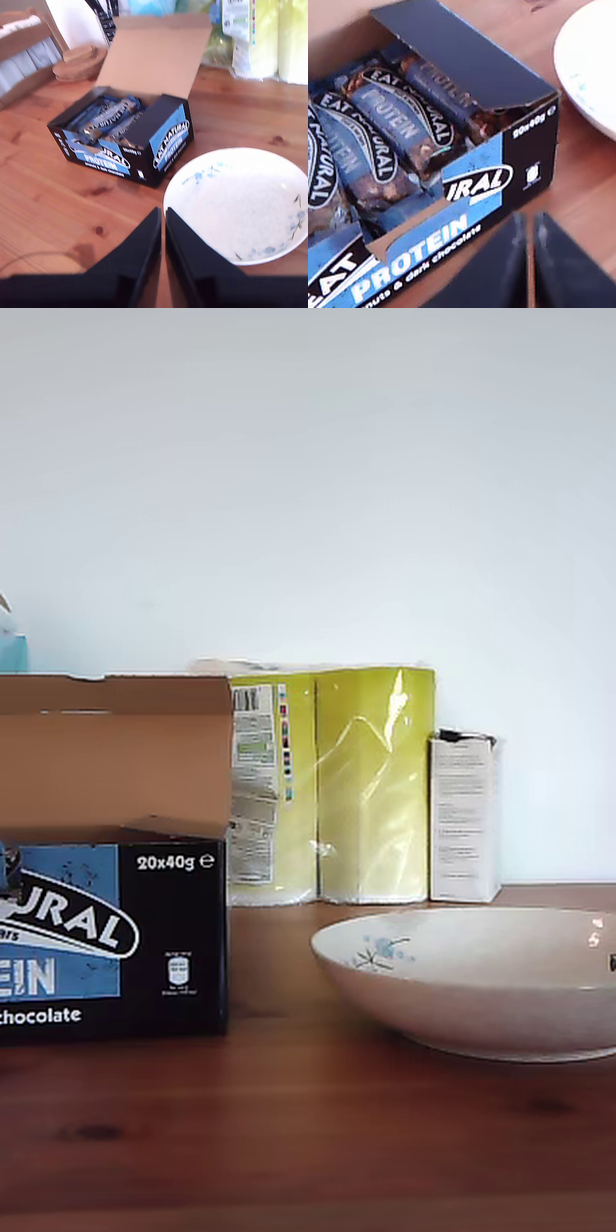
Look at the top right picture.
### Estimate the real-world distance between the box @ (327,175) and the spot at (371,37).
14.1 cm

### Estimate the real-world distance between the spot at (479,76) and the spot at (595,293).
28.1 cm

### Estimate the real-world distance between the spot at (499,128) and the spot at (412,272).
9.8 cm

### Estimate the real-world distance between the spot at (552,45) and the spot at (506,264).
44.3 cm

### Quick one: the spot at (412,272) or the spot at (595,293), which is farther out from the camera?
the spot at (412,272)

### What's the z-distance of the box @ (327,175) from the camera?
32.6 cm

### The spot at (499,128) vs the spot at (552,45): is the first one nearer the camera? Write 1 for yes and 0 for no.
1

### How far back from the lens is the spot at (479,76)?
36.7 cm

